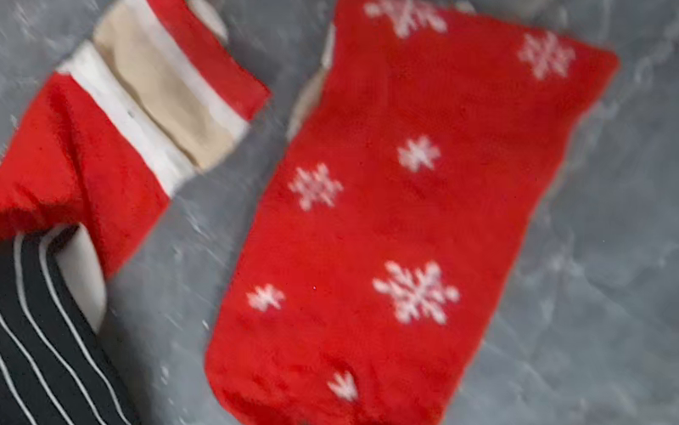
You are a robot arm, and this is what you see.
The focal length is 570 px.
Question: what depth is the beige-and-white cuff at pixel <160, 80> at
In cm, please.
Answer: 21.8 centimeters

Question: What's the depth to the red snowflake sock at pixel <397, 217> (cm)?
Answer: 20.8 centimeters

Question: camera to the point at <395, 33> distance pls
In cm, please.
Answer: 20.0 centimeters

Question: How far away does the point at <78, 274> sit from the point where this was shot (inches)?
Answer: 8.6 inches

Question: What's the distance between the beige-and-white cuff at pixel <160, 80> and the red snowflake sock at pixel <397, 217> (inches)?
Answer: 3.9 inches

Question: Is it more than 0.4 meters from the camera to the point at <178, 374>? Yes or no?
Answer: No

